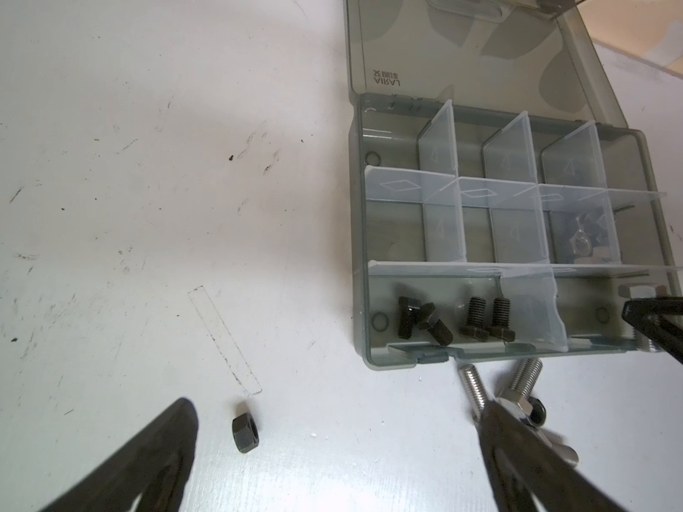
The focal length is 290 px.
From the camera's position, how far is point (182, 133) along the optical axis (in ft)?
0.792

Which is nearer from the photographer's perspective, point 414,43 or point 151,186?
point 151,186

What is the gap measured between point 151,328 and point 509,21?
485 millimetres

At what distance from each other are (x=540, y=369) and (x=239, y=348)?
257 mm

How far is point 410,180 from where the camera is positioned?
0.228 metres

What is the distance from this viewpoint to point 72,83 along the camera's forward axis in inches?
9.04

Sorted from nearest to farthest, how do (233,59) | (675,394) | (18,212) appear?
(18,212)
(233,59)
(675,394)

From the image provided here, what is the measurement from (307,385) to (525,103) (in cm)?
36.4

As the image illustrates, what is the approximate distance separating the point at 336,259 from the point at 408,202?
0.286 feet

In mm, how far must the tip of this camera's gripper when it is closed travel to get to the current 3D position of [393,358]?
111

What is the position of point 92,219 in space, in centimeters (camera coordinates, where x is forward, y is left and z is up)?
(21.5, 18.9, 2.6)

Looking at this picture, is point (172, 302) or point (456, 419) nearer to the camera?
point (172, 302)

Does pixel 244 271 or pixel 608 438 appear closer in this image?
pixel 244 271

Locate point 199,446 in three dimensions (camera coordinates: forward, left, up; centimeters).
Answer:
(20.4, 10.2, -12.8)

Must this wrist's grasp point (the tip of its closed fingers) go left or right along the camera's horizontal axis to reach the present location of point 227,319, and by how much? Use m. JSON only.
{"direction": "left", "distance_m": 0.088}

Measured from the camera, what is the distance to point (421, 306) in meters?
0.248

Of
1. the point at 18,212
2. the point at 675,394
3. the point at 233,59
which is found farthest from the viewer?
the point at 675,394

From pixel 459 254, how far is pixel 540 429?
18.1 centimetres

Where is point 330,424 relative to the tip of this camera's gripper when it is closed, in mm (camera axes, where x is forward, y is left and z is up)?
(129, 8, -73)

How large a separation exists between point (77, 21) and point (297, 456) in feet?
1.250

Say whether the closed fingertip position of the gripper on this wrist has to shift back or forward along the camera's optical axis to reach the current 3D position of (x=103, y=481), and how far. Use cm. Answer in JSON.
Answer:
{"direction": "back", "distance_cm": 3.3}

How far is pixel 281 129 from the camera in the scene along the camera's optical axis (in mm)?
261

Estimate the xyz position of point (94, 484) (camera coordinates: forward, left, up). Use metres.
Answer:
(0.062, 0.054, -0.047)

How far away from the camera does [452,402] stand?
0.248m

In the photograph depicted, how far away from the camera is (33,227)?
206mm

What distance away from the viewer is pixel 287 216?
247 mm

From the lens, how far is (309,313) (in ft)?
0.776
